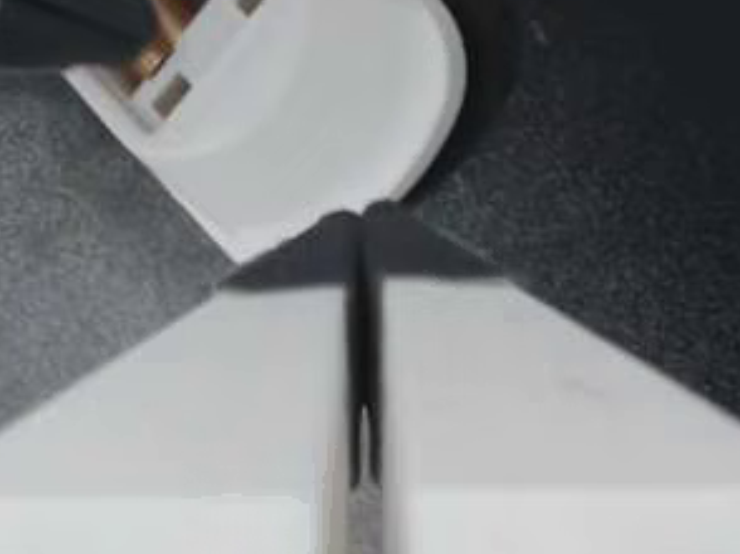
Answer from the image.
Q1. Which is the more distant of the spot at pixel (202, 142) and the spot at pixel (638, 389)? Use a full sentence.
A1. Comparing the spot at pixel (202, 142) with the spot at pixel (638, 389), the object at greater depth is the spot at pixel (202, 142).

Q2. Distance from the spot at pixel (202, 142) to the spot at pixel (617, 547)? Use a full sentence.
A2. Measured point to point, the spot at pixel (617, 547) and the spot at pixel (202, 142) are 7 in apart.

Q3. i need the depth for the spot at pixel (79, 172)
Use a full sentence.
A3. Seen from the camera, the spot at pixel (79, 172) lies at a depth of 10 in.

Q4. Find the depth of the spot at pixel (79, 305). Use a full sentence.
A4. Seen from the camera, the spot at pixel (79, 305) lies at a depth of 10 in.

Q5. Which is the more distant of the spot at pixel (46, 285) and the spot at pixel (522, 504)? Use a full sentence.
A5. In terms of distance to the camera, between the spot at pixel (46, 285) and the spot at pixel (522, 504) the larger belongs to the spot at pixel (46, 285).

